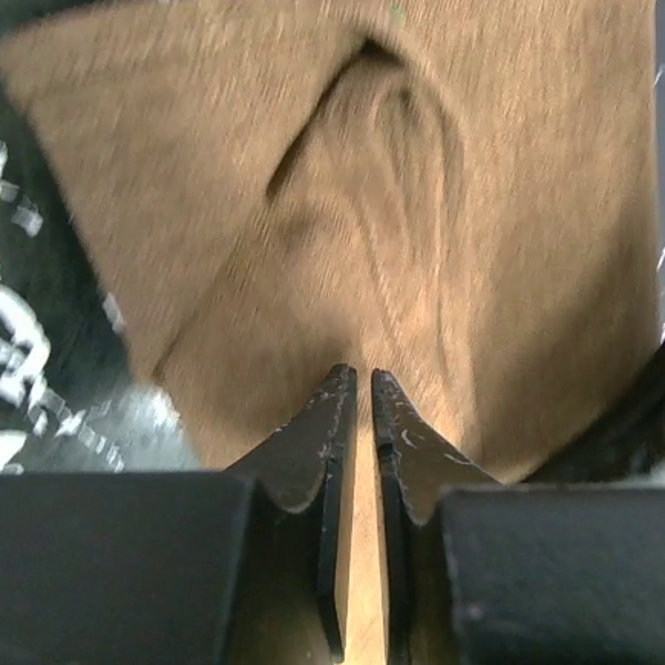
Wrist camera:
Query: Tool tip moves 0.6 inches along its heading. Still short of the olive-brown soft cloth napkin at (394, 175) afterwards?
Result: Yes.
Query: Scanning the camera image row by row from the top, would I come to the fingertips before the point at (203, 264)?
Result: No.
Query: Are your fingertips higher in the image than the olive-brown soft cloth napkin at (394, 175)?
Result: No.
